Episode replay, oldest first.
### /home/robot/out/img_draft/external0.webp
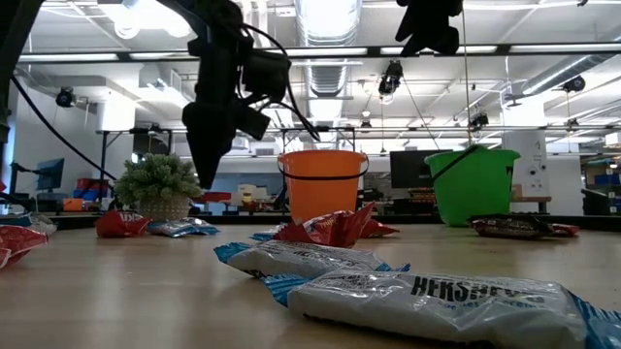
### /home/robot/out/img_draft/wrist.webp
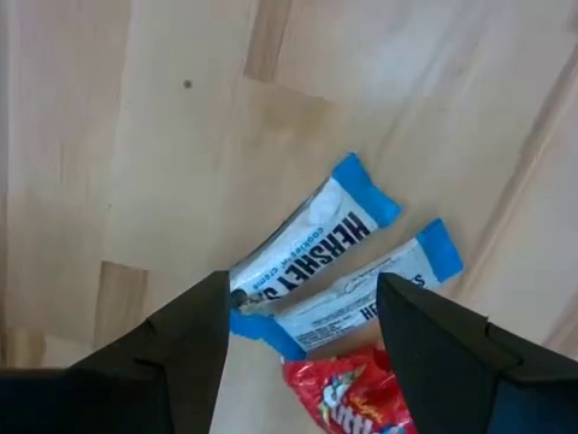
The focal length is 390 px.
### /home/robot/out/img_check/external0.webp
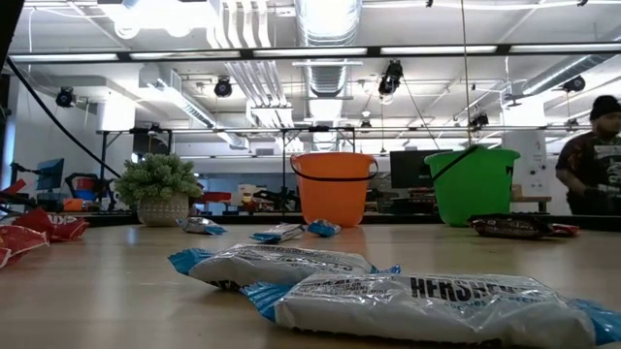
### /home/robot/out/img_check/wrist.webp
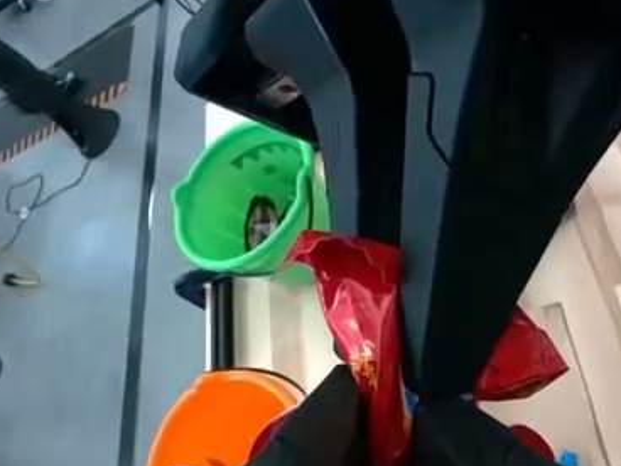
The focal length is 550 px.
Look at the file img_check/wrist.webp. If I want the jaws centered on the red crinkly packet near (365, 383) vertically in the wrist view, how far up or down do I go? Up by 0.9 cm
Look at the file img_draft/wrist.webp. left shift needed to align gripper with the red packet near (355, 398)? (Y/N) N
